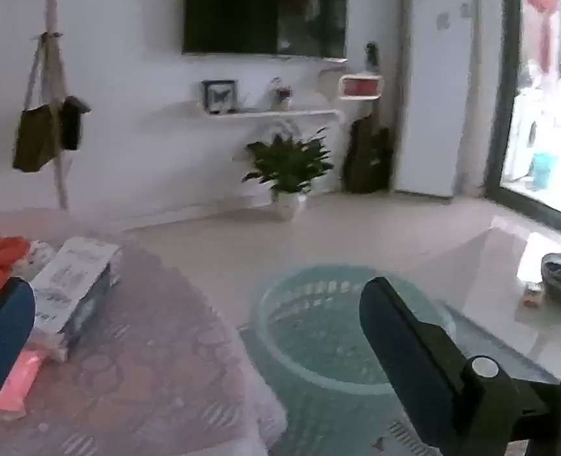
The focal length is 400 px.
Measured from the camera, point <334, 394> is 0.38 m away.
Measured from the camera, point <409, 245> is 2.09 m away.
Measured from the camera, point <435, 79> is 2.39 m away.
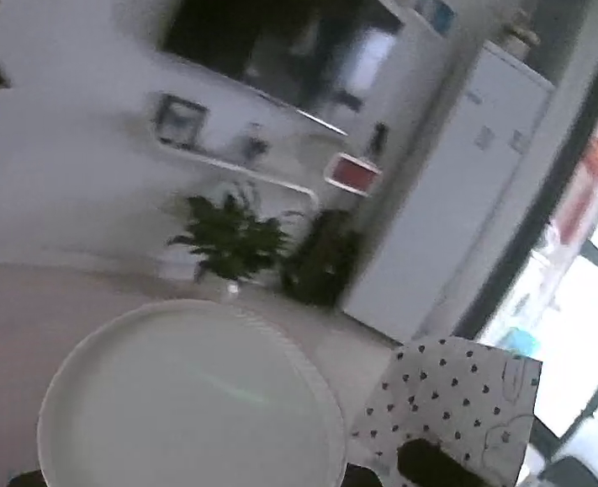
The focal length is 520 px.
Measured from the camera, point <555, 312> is 3.60 m away.
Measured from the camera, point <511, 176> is 2.64 m away.
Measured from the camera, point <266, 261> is 2.08 m away.
